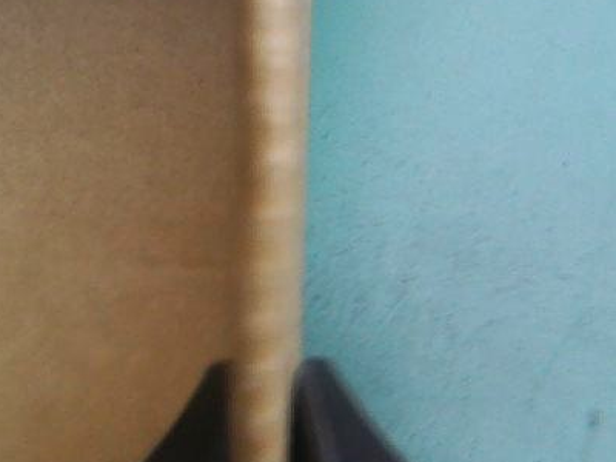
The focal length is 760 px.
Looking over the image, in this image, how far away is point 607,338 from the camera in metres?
0.425

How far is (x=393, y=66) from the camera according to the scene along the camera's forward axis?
49.3 cm

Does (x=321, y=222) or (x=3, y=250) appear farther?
(x=321, y=222)

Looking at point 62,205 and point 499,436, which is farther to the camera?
point 499,436

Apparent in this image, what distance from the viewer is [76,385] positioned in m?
0.179

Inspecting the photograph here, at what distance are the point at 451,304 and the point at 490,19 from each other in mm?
192

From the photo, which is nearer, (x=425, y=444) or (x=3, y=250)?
(x=3, y=250)

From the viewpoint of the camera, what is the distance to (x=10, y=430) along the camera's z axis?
182mm

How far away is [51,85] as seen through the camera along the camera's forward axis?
0.549ft

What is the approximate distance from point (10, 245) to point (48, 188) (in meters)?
0.017

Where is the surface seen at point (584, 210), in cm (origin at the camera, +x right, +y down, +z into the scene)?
(15.8, -1.2, 45.0)

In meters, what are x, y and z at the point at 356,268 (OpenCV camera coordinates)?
(0.028, 0.022, 0.450)

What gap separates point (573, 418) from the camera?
413 millimetres

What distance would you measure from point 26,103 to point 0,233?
0.031m

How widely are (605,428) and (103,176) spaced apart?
33.2 cm

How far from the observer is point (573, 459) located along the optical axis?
1.332ft

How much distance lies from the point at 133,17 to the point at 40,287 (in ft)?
0.216

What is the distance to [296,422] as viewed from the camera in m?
0.103

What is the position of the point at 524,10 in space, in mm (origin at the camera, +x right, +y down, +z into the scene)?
(139, -142, 499)

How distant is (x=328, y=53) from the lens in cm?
50.1

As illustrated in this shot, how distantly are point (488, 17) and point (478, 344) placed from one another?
0.214 m
